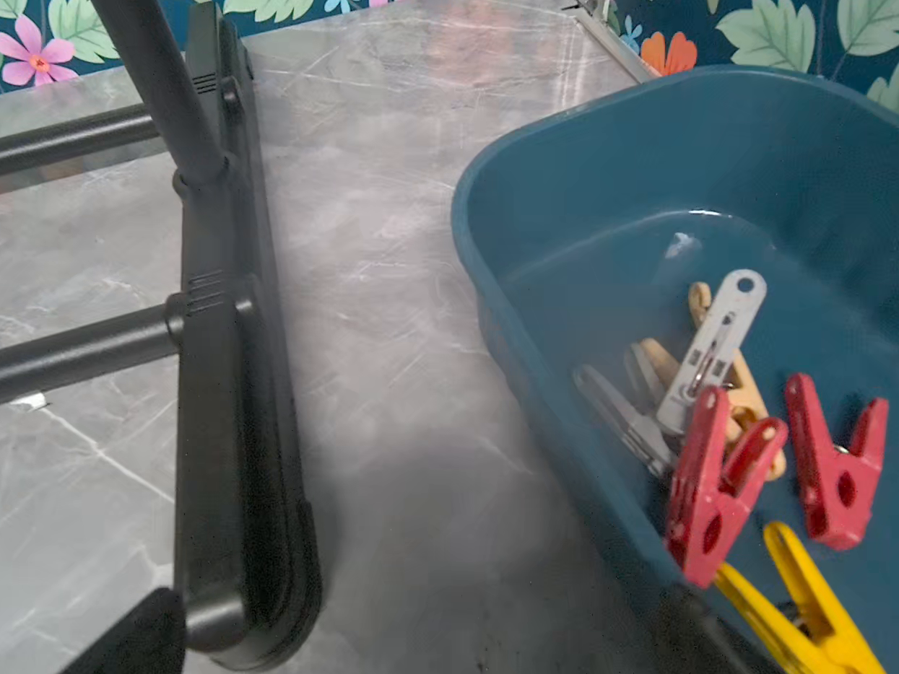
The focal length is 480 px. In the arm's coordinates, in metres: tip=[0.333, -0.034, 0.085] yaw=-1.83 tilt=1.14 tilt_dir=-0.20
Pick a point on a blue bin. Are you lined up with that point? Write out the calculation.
Blue bin: pixel (468, 215)
Where the gripper would land if lowered vertically: (433, 662)
Gap right in the image ≈ 0.020 m
Gap up in the image ≈ 0.120 m
Image right, in the arm's axes = (cos(yaw), sin(yaw)) = (cos(-1.83), sin(-1.83)) = (-0.256, -0.967)
Image up, in the arm's axes = (-sin(yaw), cos(yaw)) = (0.967, -0.256)
Move = gap right × image right + gap up × image up = 0.020 × (-0.256, -0.967) + 0.120 × (0.967, -0.256) = (0.111, -0.050) m
Target = tip + move = (0.333, -0.034) + (0.111, -0.050) = (0.444, -0.084) m
Distance to move = √(0.111² + (-0.050)²) = 0.122 m
Lined up (within 0.02 m)? 0.122 ≥ 0.02, so no
